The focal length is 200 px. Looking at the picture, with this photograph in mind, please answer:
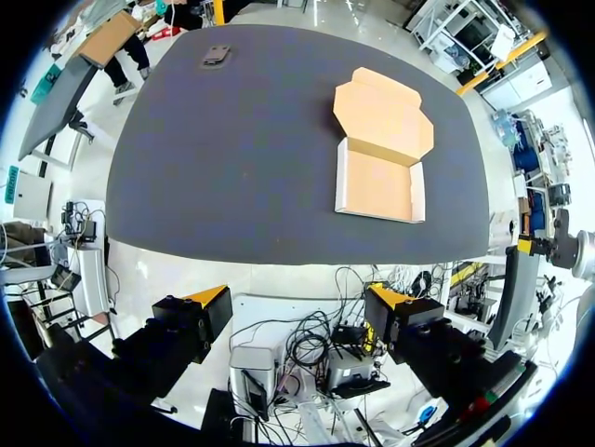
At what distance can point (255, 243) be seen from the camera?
0.341 meters

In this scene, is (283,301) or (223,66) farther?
(283,301)

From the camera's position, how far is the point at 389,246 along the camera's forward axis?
1.261ft

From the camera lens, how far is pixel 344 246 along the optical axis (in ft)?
1.205

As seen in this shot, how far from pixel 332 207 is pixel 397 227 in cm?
15.9

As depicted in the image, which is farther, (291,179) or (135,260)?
(135,260)

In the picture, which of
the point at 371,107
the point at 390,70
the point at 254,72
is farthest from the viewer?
the point at 390,70

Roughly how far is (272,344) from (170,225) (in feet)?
3.091

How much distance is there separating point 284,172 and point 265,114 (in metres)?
0.138

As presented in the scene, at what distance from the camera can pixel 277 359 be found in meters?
0.901

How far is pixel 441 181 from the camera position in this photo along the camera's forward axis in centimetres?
42.8

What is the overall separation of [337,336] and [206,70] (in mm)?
1319

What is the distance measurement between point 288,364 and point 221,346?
16.85 inches

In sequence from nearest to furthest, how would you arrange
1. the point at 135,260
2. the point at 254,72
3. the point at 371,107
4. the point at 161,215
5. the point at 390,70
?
the point at 161,215 → the point at 371,107 → the point at 254,72 → the point at 390,70 → the point at 135,260

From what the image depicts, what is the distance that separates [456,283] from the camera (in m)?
1.272

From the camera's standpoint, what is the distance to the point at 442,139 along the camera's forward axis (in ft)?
1.474

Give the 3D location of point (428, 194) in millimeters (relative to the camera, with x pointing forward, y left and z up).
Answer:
(414, -324, 61)

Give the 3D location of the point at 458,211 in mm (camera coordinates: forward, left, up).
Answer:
(434, -467, 20)

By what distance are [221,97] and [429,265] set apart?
162.5 cm

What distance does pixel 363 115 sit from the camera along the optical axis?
33.7cm

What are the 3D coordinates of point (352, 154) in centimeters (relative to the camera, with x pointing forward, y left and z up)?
(38.3, -11.2, 13.4)

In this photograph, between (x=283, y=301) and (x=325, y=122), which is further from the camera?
(x=283, y=301)

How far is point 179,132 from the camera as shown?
33.0 cm
